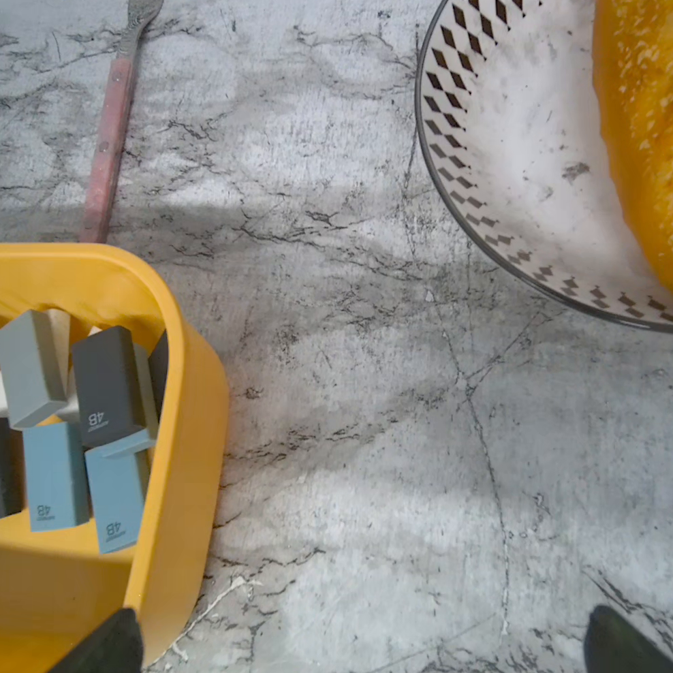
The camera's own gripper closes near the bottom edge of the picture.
the patterned bowl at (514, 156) up/down offset (gripper frame) ... Up 8 cm.
fingertip plane to the patterned bowl ... 18 cm.
